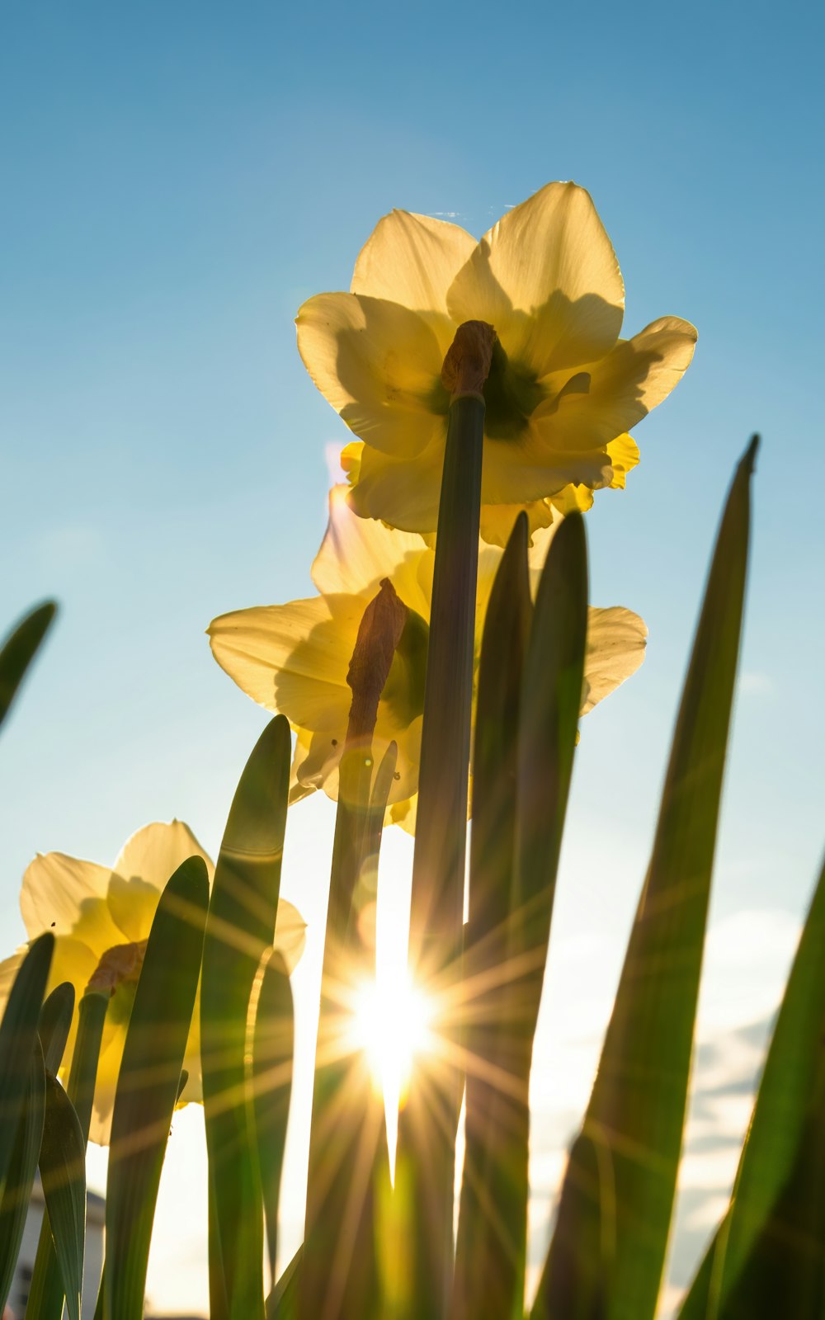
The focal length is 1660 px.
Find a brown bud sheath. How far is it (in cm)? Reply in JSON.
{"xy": [374, 657], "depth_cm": 31.3}
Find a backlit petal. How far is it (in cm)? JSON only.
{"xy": [545, 281], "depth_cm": 35.2}
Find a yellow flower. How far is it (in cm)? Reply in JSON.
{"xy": [327, 637], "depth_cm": 36.7}
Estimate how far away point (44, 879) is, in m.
0.42
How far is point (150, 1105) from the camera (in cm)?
28.7
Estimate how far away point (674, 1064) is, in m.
0.23
